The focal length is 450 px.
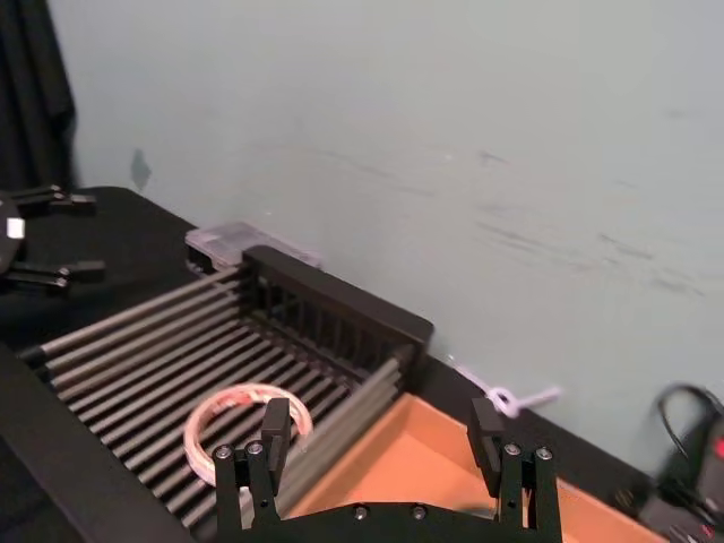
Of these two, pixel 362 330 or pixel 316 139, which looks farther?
pixel 316 139

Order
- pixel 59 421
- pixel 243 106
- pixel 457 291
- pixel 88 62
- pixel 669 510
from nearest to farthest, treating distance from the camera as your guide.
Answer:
1. pixel 59 421
2. pixel 669 510
3. pixel 457 291
4. pixel 243 106
5. pixel 88 62

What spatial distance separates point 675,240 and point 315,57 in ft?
1.233

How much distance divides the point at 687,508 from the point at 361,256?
35.8 cm

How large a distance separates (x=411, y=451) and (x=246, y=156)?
428 mm

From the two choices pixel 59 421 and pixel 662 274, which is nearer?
pixel 59 421

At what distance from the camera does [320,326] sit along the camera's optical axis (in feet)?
1.427

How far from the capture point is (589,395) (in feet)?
1.278

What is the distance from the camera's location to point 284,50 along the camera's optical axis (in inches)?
19.41

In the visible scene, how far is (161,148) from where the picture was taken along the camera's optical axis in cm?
73.0

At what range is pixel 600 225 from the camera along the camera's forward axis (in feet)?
1.120

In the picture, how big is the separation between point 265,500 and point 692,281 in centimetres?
32.4

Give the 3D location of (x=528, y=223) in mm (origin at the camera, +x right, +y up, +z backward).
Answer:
(139, 46, -377)

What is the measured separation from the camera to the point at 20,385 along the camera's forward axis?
269 mm

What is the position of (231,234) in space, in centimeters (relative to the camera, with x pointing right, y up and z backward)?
(-17.5, 5.7, -58.6)

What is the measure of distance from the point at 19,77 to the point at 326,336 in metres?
0.856

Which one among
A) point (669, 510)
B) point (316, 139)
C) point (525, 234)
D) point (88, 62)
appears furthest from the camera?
point (88, 62)

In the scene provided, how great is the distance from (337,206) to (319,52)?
0.532 feet

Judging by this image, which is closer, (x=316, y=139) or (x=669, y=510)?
(x=669, y=510)

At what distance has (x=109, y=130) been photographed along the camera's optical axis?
0.833m

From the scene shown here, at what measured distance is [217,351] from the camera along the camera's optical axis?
442 mm

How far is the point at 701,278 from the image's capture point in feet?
1.016

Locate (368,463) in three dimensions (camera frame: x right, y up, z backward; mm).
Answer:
(3, -140, -336)
